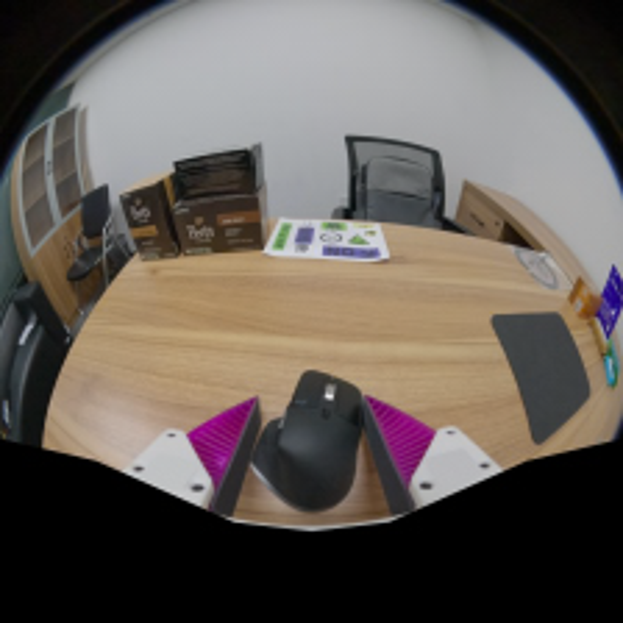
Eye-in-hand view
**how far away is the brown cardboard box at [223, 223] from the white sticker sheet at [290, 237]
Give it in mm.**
121

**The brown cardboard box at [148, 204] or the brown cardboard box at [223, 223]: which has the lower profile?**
brown cardboard box at [223, 223]

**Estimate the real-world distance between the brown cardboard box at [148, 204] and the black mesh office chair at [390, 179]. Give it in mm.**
737

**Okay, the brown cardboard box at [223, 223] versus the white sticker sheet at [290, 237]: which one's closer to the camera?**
brown cardboard box

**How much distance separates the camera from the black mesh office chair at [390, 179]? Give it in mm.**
721

